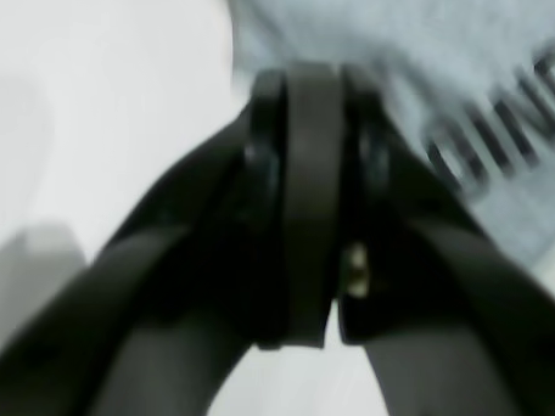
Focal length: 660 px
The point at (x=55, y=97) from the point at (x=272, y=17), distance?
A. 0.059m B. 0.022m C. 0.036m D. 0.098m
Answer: D
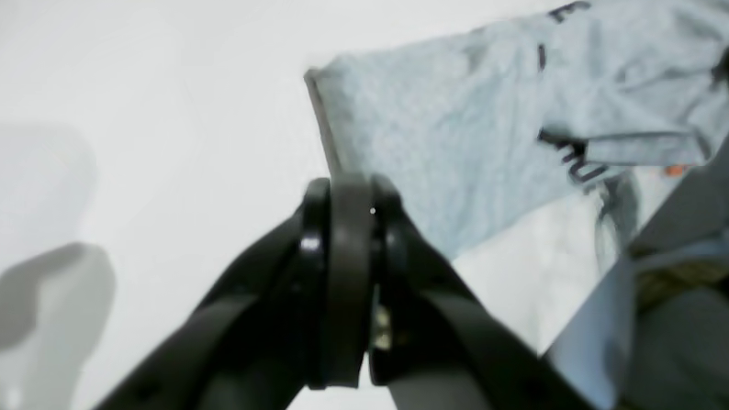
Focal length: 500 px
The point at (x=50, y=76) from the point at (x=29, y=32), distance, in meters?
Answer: 0.017m
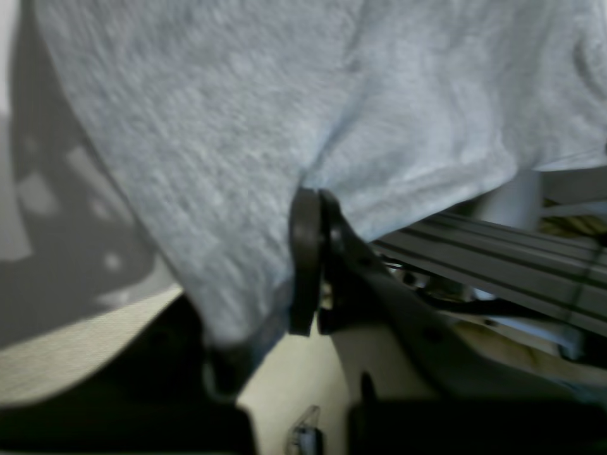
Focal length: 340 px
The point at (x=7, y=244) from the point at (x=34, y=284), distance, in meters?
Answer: 0.019m
